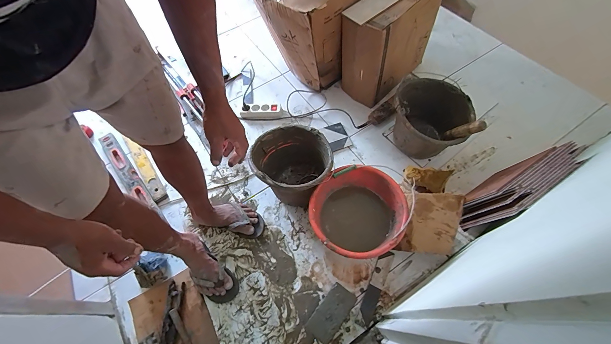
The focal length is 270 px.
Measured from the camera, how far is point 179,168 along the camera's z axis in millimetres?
734

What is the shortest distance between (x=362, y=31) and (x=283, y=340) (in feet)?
3.435

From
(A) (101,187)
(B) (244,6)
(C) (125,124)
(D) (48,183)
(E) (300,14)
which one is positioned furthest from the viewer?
(B) (244,6)

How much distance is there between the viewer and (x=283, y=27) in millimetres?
990

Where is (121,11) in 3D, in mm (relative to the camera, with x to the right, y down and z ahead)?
(-311, -271, 453)

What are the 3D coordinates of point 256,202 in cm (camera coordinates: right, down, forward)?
(-18.9, 11.9, 103.1)

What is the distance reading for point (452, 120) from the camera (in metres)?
1.003

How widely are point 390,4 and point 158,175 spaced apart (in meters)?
1.095

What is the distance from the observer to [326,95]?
1.316 metres

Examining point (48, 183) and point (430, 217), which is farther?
point (430, 217)

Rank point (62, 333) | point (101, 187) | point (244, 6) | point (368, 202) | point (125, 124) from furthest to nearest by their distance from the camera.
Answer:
point (244, 6), point (368, 202), point (62, 333), point (125, 124), point (101, 187)

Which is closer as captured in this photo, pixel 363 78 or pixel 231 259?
pixel 231 259

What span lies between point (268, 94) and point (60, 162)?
0.937 metres

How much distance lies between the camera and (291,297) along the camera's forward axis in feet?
2.847

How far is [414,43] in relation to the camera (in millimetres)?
1120

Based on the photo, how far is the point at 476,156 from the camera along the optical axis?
3.529 ft

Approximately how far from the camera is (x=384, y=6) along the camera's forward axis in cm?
94.8

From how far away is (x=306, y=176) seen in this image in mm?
1054

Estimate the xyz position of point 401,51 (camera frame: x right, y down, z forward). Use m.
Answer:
(0.394, -0.492, 1.093)

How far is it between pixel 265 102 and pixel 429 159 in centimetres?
75.7

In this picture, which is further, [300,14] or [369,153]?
[369,153]

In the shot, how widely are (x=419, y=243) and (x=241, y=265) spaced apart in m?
0.595

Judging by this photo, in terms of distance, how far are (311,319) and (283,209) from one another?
0.378 meters
